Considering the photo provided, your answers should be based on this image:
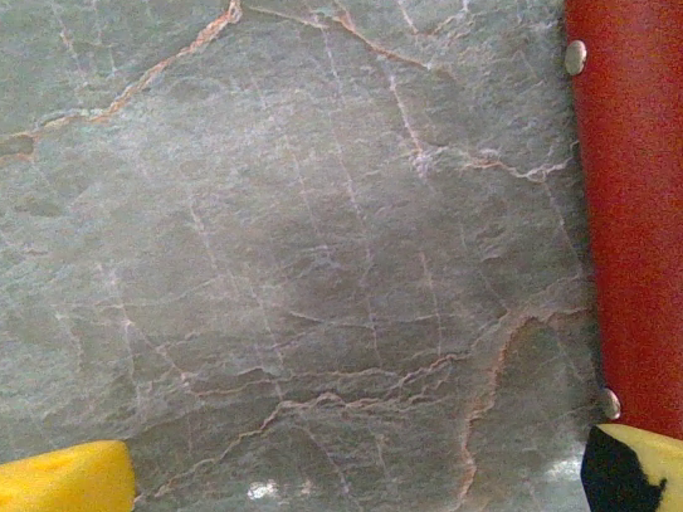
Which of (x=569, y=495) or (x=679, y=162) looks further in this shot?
(x=569, y=495)

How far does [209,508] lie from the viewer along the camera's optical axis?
0.359 ft

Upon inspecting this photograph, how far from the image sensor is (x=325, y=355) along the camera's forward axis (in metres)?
0.109

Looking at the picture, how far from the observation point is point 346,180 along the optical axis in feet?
0.355

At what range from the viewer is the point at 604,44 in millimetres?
93

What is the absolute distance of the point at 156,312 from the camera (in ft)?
0.355

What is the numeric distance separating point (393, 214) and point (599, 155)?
0.043 m

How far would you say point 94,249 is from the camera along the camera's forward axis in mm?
108

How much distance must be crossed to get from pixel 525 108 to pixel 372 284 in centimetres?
5.1

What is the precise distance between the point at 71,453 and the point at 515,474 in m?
0.091

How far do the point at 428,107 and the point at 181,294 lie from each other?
0.221ft

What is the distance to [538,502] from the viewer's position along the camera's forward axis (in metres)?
0.111

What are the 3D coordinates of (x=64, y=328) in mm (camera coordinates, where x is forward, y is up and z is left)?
(108, -16, 60)

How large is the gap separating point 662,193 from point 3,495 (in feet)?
0.393

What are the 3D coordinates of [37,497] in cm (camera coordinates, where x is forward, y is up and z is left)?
(6.9, -3.4, 4.3)

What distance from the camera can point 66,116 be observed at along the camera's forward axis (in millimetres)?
107

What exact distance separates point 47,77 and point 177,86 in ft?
0.091

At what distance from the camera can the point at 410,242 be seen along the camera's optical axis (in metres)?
0.109

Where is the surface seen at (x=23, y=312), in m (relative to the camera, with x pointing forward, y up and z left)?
(0.108, -0.012, 0.069)

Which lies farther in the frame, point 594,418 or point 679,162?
point 594,418
